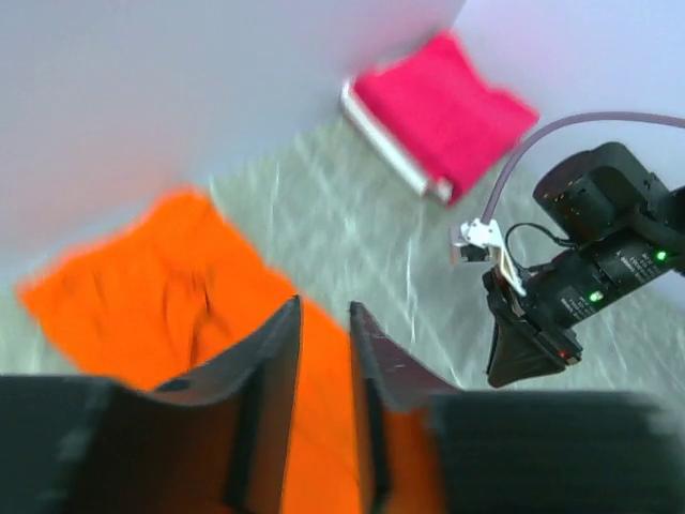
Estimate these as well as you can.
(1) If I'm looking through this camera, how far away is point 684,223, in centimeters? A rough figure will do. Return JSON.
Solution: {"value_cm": 32}
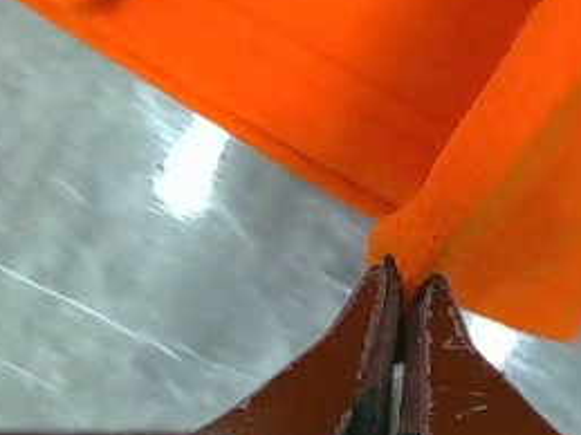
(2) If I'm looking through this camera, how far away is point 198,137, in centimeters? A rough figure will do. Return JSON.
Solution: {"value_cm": 21}
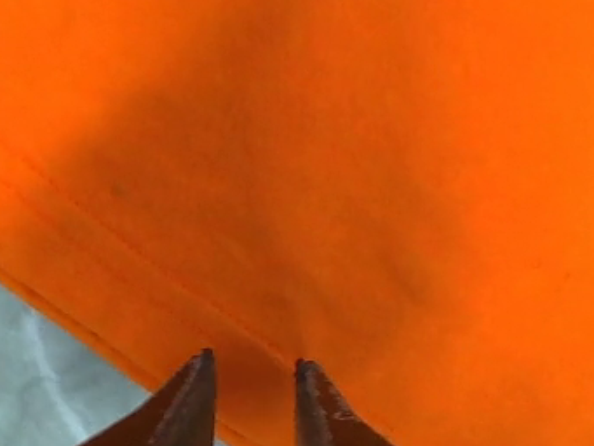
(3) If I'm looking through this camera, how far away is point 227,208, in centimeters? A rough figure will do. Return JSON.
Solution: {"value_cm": 15}
